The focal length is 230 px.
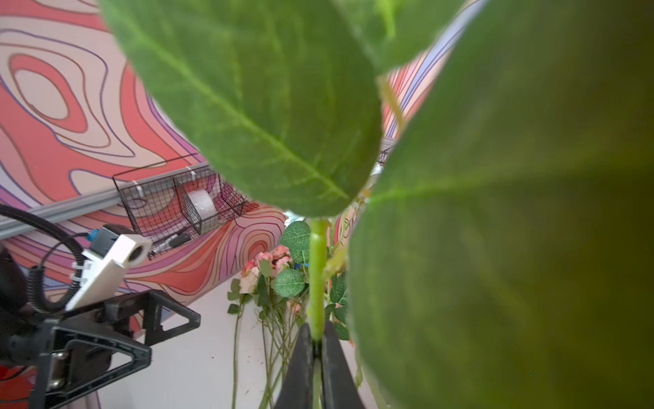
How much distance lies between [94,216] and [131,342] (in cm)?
48.5

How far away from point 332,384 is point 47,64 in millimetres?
678

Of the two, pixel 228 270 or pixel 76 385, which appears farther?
pixel 228 270

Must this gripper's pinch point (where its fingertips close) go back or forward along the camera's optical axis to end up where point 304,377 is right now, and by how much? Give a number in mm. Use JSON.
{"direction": "back", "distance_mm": 28}

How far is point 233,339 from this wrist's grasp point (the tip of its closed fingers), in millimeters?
653

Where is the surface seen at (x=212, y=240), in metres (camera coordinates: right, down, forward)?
(-0.352, 0.120, 0.795)

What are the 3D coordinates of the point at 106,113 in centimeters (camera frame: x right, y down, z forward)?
(-45.3, -18.6, 50.0)

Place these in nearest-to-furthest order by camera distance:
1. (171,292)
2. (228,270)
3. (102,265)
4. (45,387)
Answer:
(45,387), (102,265), (171,292), (228,270)

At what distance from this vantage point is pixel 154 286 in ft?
2.294

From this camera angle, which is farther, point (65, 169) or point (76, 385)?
point (65, 169)

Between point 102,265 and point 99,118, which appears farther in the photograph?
point 99,118

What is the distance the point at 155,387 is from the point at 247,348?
0.211 meters

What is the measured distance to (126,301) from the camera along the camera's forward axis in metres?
0.282

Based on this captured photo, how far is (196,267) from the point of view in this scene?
78.2cm

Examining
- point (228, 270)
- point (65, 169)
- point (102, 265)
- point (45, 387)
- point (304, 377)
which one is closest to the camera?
point (304, 377)

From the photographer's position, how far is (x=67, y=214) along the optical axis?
19.20 inches

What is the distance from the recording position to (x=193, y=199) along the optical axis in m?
0.575

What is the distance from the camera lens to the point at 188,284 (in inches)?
30.65

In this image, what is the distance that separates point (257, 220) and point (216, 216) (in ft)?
1.115

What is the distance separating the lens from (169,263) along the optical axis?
71.2 centimetres

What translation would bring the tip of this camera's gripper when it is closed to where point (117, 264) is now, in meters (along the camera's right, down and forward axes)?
(-0.227, 0.015, 0.171)

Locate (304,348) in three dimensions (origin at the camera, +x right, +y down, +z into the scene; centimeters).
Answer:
(-0.3, 4.6, 7.7)

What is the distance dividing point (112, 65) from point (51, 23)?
0.092 m

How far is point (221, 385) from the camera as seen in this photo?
540 millimetres

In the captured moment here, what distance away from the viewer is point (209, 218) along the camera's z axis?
1.846ft

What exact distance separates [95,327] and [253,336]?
0.486 m

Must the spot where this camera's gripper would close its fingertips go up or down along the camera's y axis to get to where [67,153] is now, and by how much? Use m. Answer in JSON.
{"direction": "up", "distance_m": 0.150}
